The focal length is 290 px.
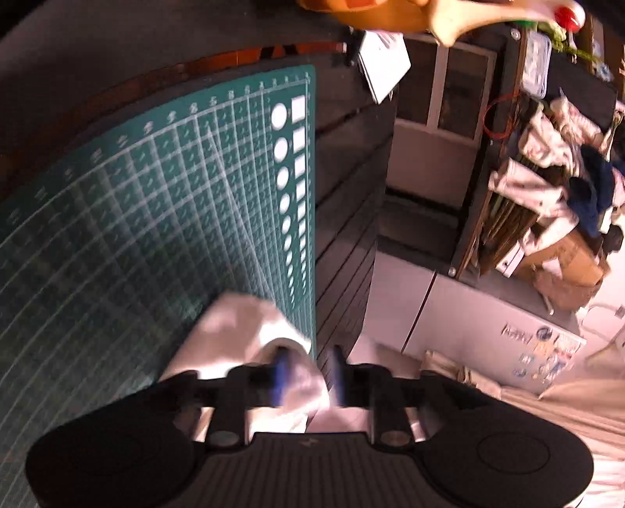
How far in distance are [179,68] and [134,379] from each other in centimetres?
11.0

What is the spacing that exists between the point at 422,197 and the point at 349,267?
4.227 ft

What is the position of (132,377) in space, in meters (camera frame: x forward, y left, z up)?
(0.093, 0.068, -0.035)

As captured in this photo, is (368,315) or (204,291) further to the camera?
(368,315)

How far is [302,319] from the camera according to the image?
0.241 meters

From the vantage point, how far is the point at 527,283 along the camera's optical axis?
995 millimetres

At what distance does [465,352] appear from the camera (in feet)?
3.771

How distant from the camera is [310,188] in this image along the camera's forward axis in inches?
6.57

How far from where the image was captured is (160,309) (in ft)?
0.318

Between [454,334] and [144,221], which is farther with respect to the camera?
[454,334]

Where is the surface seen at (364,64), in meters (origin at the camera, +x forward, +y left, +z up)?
(0.151, -0.036, 0.146)

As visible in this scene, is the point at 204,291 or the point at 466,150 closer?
the point at 204,291

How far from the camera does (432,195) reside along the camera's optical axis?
54.18 inches

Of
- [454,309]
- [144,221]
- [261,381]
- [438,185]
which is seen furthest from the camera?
[438,185]

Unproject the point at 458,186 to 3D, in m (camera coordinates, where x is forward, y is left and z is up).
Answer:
(1.258, -0.739, 0.488)

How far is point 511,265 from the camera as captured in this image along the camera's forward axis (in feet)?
3.207

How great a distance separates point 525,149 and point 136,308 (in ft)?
3.021

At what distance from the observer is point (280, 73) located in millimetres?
99

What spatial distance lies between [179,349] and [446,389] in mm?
106

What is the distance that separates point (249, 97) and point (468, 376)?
130.3 cm

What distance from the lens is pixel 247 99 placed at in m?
0.091

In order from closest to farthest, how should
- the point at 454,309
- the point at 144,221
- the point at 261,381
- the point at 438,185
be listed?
the point at 144,221, the point at 261,381, the point at 454,309, the point at 438,185

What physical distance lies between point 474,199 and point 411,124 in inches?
18.46
